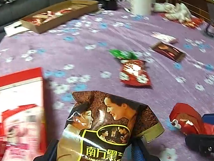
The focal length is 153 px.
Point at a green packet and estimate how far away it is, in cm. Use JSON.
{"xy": [122, 54], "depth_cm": 28.1}
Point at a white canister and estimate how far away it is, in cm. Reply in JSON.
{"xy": [140, 2], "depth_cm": 48.1}
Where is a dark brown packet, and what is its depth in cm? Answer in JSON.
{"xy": [169, 52], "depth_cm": 30.5}
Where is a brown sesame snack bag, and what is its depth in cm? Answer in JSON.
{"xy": [101, 146], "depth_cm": 8.7}
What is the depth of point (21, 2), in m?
1.177
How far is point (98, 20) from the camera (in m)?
0.490
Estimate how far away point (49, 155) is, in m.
0.088
